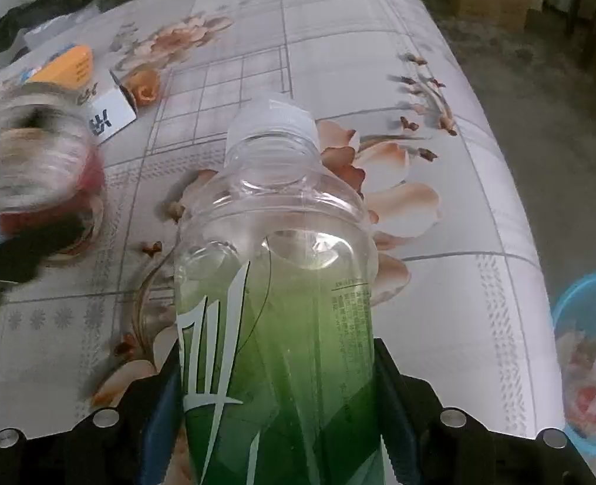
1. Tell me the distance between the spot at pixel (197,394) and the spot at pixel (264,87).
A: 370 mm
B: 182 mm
B
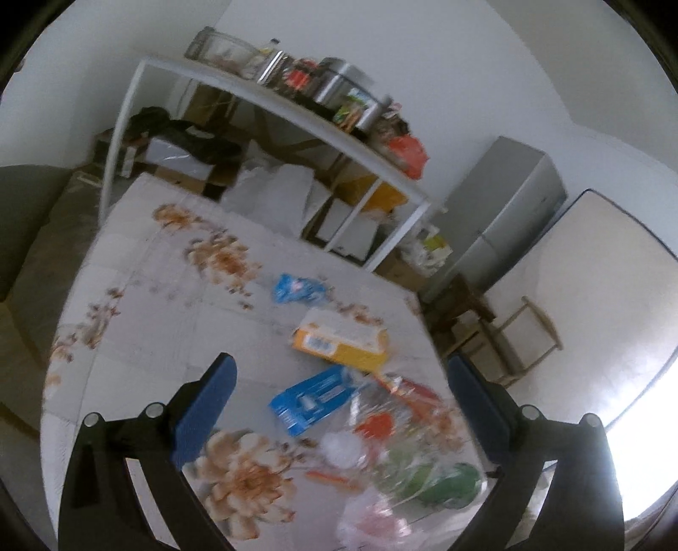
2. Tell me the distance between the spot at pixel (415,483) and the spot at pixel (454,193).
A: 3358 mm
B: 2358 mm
B
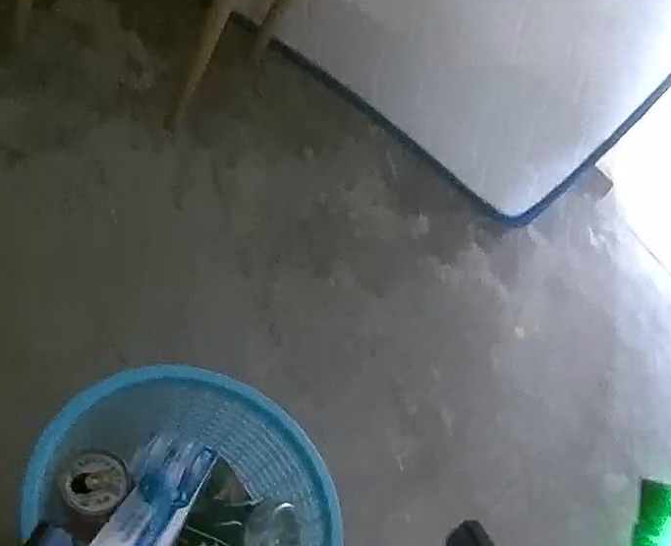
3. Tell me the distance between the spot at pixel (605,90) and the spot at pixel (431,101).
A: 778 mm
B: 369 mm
B
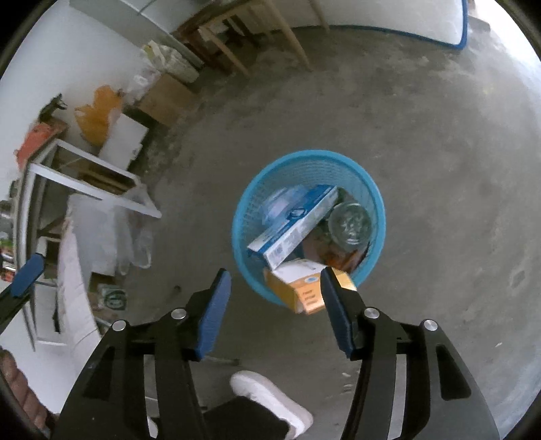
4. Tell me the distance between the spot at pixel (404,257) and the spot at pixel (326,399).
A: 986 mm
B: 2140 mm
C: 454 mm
C
